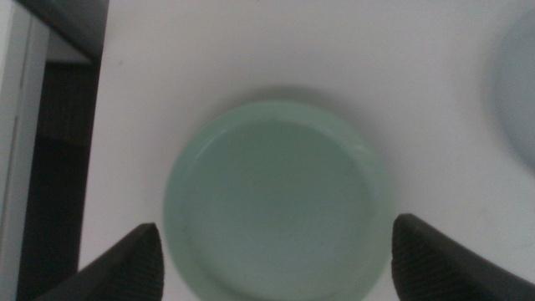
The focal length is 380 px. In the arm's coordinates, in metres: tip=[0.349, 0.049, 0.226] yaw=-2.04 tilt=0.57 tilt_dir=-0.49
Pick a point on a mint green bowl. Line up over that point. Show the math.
Mint green bowl: at (277, 201)
Spot straight below the gripper: (276, 229)
Error right in the picture ≈ 0.002 m
Error up in the picture ≈ 0.023 m
Picture right, in the arm's axes = (cos(yaw), sin(yaw)) = (cos(-2.04), sin(-2.04)) = (-0.452, -0.892)
Picture up, in the arm's axes = (-sin(yaw), cos(yaw)) = (0.892, -0.452)
Move = error right × picture right + error up × picture up = 0.002 × (-0.452, -0.892) + 0.023 × (0.892, -0.452) = (0.020, -0.012) m
Goal = tip + move = (0.349, 0.049) + (0.020, -0.012) = (0.369, 0.037) m
Length of the move = √(0.020² + (-0.012)²) = 0.023 m
Already lined up (within 0.02 m)? 0.023 ≥ 0.02, so no
